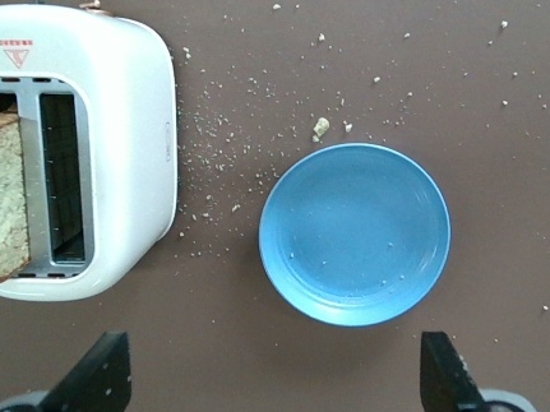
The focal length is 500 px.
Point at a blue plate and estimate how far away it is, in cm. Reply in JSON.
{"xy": [356, 234], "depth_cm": 53.3}
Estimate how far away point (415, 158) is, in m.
0.524
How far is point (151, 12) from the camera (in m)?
0.493
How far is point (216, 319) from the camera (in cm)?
55.3
